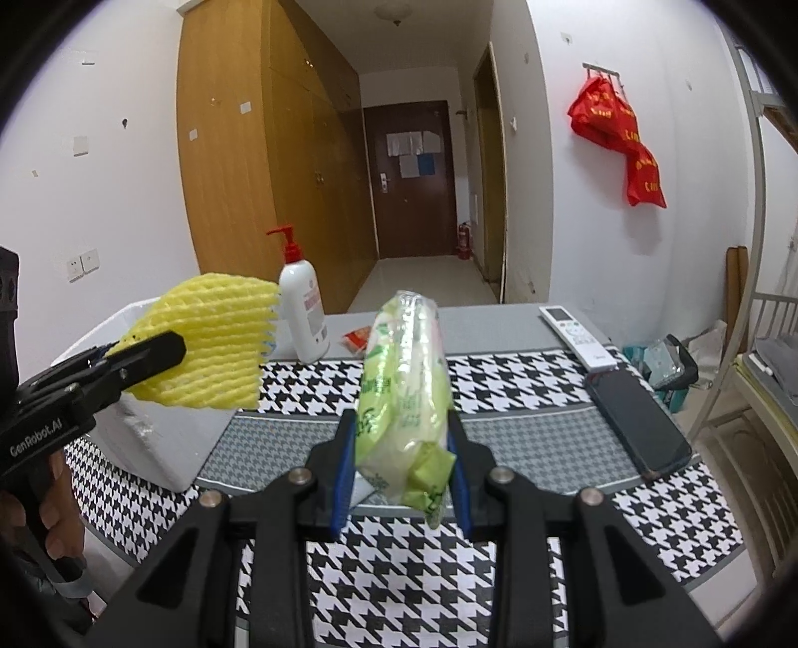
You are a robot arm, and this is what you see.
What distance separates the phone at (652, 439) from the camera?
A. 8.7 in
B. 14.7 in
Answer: A
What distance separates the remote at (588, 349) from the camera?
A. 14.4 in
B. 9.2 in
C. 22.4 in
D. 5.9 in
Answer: A
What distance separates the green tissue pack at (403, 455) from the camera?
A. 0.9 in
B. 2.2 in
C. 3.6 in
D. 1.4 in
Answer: C
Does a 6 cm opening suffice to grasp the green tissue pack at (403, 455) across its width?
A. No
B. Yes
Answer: B
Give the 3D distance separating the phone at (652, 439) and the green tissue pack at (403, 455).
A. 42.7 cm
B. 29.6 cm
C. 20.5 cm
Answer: B
